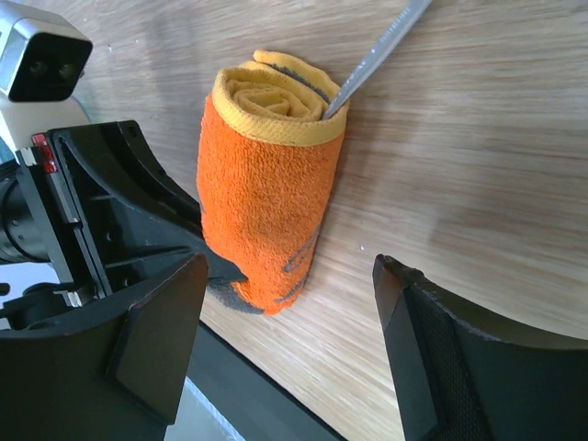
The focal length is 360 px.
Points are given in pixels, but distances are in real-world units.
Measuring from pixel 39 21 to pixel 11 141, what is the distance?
6.1 cm

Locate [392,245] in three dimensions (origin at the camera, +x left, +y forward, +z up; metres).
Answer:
(-0.046, 0.168, -0.012)

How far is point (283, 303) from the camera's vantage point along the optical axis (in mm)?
210

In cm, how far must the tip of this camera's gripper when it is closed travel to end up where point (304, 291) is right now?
8.4

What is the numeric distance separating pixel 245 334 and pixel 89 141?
0.193 meters

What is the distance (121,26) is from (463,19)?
0.301 m

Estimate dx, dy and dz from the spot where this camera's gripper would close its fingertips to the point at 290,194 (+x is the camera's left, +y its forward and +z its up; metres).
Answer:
(-0.001, 0.002, 0.029)

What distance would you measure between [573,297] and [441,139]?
0.231 ft

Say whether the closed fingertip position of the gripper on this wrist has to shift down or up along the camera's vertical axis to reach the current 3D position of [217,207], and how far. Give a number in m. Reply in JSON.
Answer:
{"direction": "up", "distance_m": 0.024}

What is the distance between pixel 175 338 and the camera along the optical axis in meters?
0.112

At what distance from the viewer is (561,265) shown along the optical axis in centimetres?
12.0

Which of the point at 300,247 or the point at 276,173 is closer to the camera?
the point at 276,173

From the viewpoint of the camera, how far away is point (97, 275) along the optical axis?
0.204 m

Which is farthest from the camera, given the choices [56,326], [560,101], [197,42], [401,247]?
[197,42]

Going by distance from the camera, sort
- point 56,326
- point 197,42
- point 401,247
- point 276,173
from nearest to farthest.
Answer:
point 56,326 < point 276,173 < point 401,247 < point 197,42

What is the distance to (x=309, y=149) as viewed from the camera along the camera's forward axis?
0.138 meters

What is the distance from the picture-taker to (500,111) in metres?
0.120

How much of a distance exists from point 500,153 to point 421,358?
0.076 metres

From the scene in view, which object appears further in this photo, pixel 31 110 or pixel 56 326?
pixel 31 110

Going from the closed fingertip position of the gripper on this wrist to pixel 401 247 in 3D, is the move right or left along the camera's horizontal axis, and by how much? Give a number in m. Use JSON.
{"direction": "right", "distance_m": 0.051}

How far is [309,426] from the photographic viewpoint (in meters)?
0.269

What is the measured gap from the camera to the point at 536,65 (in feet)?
0.360

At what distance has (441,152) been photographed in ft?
0.456

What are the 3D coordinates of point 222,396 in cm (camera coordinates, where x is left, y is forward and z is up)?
(7.7, 37.8, -18.7)

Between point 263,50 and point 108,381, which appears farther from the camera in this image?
point 263,50

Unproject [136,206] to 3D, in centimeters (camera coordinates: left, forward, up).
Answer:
(8.6, 19.4, 0.8)
